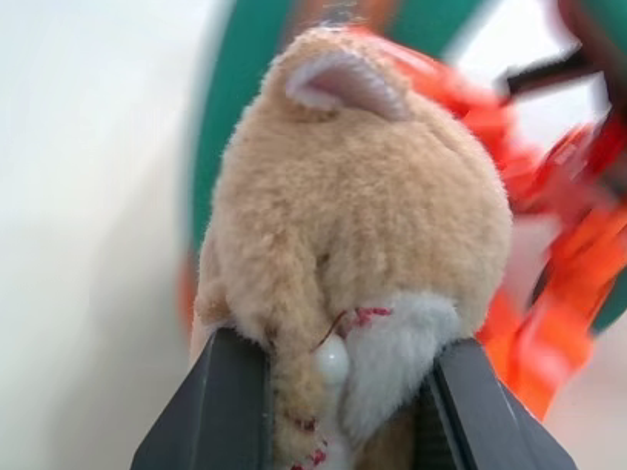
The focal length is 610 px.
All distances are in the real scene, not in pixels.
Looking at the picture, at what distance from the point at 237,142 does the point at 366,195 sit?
0.02m

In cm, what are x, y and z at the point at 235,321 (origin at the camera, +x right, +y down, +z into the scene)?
(-1.0, 1.1, 7.7)

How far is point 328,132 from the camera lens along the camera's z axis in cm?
8.2

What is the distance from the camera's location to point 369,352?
0.236ft

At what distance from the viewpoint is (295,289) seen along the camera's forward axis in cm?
7.3

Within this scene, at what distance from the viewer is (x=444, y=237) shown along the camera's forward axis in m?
0.08

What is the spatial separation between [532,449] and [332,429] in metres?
0.02

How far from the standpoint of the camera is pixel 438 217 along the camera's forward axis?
77 millimetres

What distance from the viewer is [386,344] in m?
0.07

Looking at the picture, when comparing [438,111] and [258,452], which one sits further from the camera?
[438,111]

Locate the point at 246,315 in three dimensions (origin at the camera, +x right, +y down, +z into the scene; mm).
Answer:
(-8, 10, 75)

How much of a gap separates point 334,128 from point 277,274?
0.072 feet

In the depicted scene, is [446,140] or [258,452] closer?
[258,452]

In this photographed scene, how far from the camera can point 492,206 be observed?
3.26 inches

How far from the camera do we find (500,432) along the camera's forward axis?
0.07 meters

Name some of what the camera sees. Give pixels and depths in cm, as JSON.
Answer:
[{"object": "plush toy", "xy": [355, 237], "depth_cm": 7.5}]
